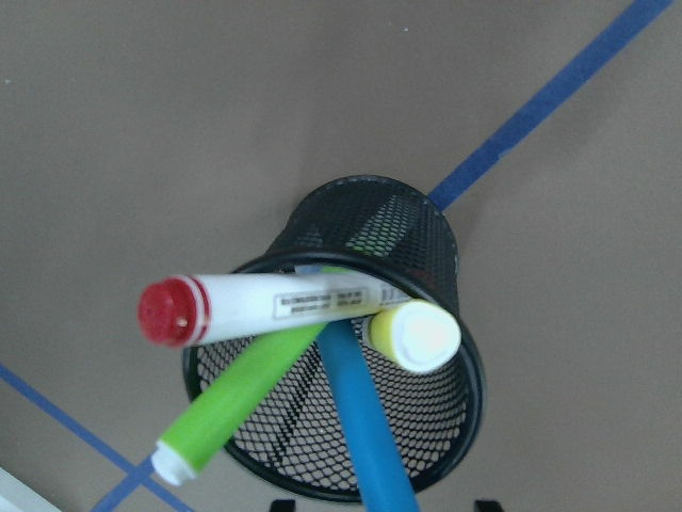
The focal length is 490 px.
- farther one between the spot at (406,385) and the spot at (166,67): The spot at (166,67)
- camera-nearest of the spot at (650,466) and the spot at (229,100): The spot at (229,100)
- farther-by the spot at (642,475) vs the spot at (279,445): 8.0 cm
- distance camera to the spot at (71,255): 25.8 cm
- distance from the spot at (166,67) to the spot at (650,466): 29.7 cm
